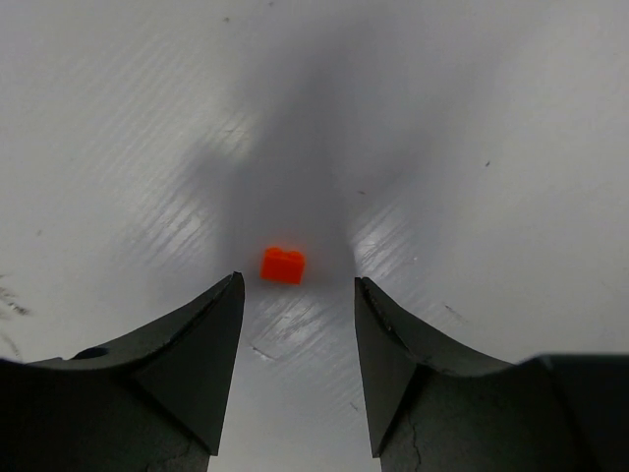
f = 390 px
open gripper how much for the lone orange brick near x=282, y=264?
Something like 1.8 cm.
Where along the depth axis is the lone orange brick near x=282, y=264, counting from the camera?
It's about 15.0 cm away.
